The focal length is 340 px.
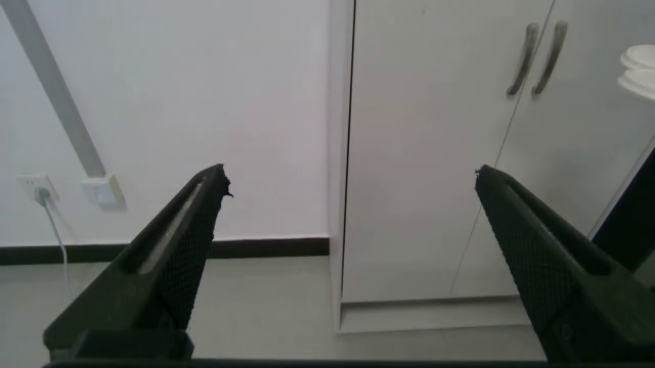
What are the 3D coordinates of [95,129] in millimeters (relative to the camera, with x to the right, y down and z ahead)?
(-431, -110, 625)

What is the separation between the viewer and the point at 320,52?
0.576 meters

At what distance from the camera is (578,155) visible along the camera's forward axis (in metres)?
0.455

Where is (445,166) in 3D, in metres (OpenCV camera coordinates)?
(0.164, -0.030, 0.451)

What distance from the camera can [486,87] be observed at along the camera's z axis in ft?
1.278

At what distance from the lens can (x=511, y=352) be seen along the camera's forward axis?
67.6 cm

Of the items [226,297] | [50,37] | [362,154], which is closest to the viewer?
[362,154]

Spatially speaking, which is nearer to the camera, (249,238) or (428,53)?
(428,53)

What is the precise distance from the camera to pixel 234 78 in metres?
0.591

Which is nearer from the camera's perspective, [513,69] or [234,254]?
[513,69]

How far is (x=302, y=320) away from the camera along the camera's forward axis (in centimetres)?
71.0

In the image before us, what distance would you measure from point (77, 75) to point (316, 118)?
1.377 ft

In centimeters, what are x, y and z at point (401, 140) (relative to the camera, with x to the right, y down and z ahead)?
(9.7, -6.0, 42.0)

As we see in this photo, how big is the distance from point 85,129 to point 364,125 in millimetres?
544

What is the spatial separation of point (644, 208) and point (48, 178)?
3.518 feet

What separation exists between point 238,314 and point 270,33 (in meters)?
0.562

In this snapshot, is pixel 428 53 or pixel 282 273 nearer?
pixel 428 53

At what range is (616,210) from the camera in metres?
0.512

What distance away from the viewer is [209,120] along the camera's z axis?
630 millimetres

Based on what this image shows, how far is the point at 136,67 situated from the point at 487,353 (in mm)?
858

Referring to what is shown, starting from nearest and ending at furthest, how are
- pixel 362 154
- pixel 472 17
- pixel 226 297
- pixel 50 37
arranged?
pixel 472 17
pixel 362 154
pixel 50 37
pixel 226 297

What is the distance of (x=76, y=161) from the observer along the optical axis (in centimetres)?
65.7

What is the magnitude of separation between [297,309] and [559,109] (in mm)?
597
